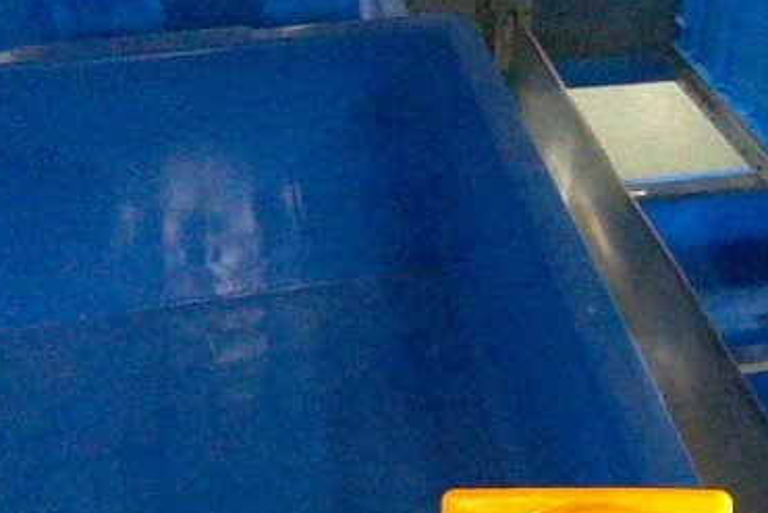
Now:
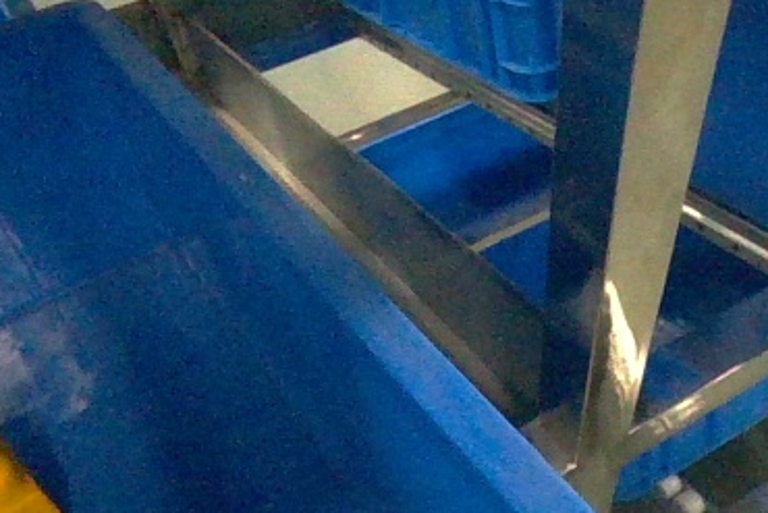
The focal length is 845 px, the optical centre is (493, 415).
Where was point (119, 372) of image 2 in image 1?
[355, 390]
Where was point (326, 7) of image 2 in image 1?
[655, 44]
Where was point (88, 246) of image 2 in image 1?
[366, 245]
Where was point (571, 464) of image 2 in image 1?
out of view
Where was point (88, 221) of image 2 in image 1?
[375, 222]
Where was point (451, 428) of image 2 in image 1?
out of view
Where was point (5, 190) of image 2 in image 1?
[313, 172]
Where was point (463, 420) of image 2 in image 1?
out of view
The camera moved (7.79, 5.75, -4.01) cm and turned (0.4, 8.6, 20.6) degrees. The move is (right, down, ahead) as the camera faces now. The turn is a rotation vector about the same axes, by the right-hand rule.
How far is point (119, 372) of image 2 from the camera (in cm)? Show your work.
In image 1: (355, 390)
Lens distortion: small
Without the rotation = (355, 390) rotated by (-0.4, -8.6, -20.6) degrees = (224, 470)
Disparity in x = 224 - 119 = 105 px
Pixels from centre = 224 - 493 = -269 px
Depth = (focal length × move right - pixels from centre × move ahead) / disparity = (845 × 7.79 - (-269) × (-4.01)) / 105 = (6582.55 - 1078.69) / 105 = 5503.86 / 105 = 52.4 cm
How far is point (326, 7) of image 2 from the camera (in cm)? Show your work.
In image 1: (655, 44)
Lens distortion: small
Without the rotation = (655, 44) rotated by (-0.4, -8.6, -20.6) degrees = (391, 42)
Disparity in x = 391 - 326 = 65 px
Pixels from centre = 391 - 493 = -102 px
Depth = (focal length × move right - pixels from centre × move ahead) / disparity = (845 × 7.79 - (-102) × (-4.01)) / 65 = (6582.55 - 409.02) / 65 = 6173.53 / 65 = 95.0 cm
